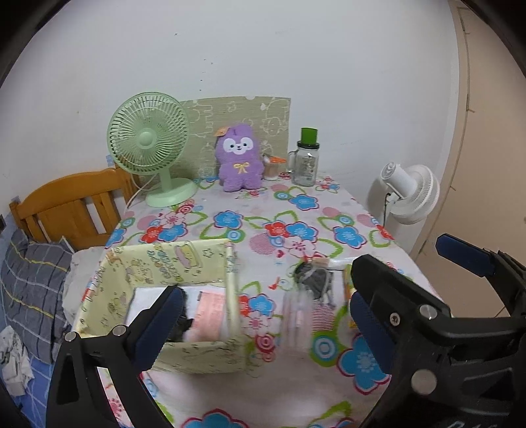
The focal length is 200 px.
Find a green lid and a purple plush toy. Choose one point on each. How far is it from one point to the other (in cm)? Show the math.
Green lid: pixel (309, 136), depth: about 55.7 cm
Purple plush toy: pixel (241, 157), depth: about 57.3 cm
Difference in the image plane: about 21.6 cm
Depth difference = 57.3 - 55.7 = 1.6 cm
Straight-line distance = sqrt(difference in the image plane^2 + depth difference^2) = sqrt(21.6^2 + 1.6^2) = 21.7 cm
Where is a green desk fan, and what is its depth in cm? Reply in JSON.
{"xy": [150, 145], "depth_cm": 38.9}
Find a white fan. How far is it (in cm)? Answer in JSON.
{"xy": [408, 194], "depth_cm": 69.2}
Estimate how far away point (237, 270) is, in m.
0.357
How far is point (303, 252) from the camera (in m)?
0.397
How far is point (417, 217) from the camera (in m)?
0.656
